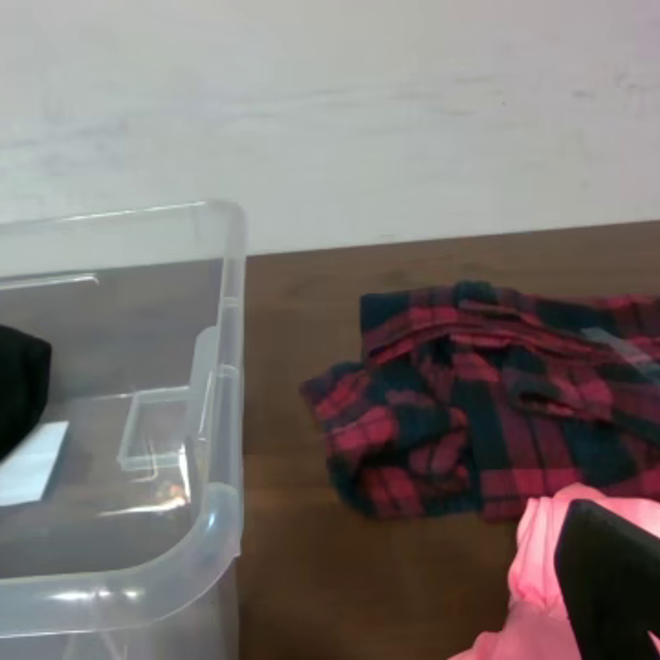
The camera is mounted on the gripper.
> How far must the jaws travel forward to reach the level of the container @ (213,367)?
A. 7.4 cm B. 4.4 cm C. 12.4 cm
C
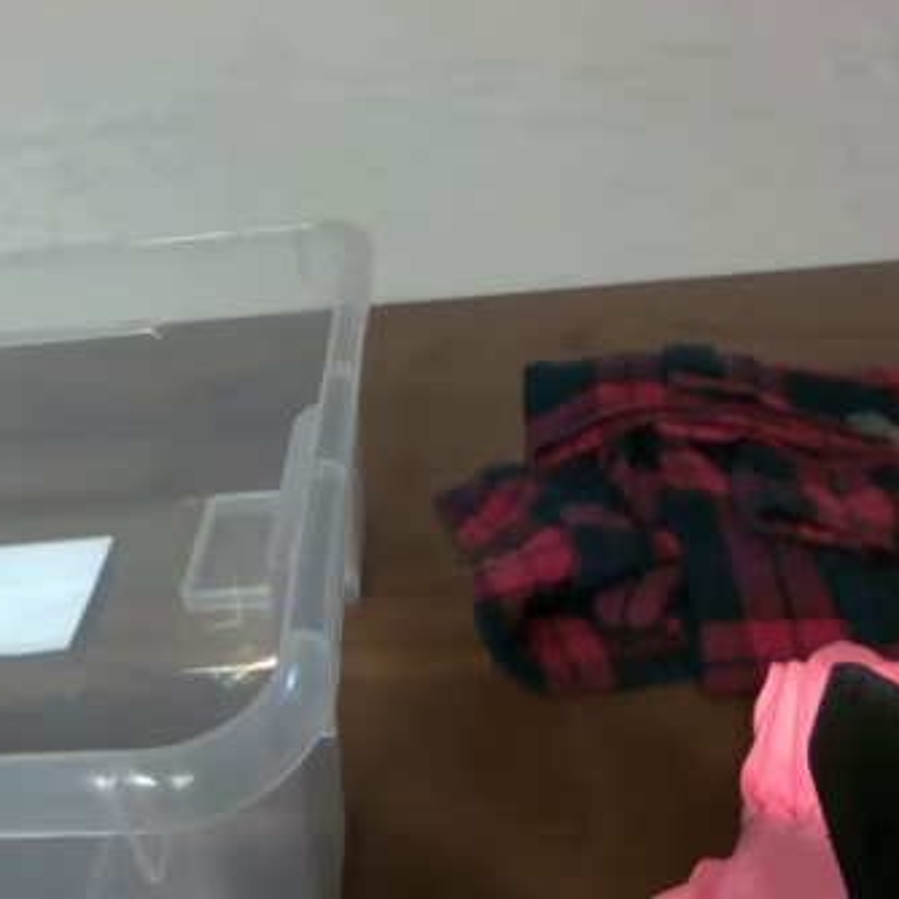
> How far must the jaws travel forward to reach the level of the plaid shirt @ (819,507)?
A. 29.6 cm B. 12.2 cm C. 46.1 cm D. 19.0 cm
D
